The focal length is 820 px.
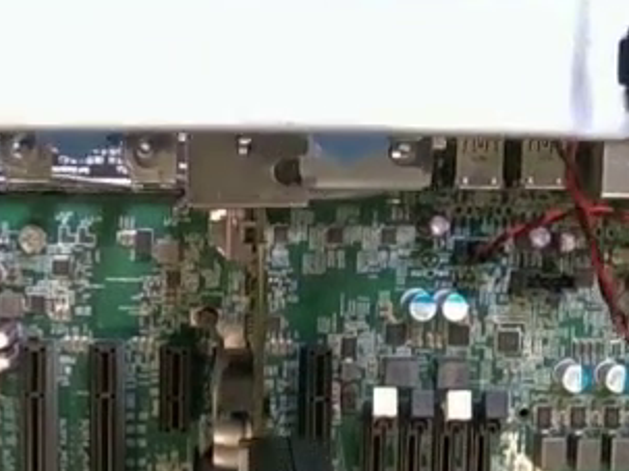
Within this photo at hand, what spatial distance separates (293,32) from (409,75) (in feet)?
0.044

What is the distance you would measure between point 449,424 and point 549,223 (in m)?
0.064

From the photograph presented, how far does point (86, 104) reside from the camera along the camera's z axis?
86 mm

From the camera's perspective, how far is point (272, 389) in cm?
24.3

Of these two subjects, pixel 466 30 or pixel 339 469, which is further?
pixel 339 469

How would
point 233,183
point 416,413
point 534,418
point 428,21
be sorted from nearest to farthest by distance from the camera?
point 428,21
point 233,183
point 416,413
point 534,418

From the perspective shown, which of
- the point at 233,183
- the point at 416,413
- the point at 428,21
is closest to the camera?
the point at 428,21

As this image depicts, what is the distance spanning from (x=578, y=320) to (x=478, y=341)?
30 millimetres

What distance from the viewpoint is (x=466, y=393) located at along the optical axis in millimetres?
230

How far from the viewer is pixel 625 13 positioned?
0.094 metres

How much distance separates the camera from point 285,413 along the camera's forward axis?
0.243 meters

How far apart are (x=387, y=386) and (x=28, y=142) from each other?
0.145 meters

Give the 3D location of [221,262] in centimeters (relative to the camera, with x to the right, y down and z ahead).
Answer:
(-2.8, 0.8, 24.1)

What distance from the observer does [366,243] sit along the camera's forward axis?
24.4 centimetres

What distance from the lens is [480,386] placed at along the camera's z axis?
0.248 meters

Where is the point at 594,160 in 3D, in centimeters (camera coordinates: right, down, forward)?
(7.4, -2.0, 22.5)

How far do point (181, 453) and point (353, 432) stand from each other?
2.04 inches

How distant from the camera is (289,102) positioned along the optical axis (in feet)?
0.291

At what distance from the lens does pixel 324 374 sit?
0.236 m

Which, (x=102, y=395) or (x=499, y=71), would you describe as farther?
(x=102, y=395)

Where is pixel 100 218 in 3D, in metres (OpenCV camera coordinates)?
(-0.063, -0.005, 0.237)

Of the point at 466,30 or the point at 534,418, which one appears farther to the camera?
the point at 534,418

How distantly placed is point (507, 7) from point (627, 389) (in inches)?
7.44
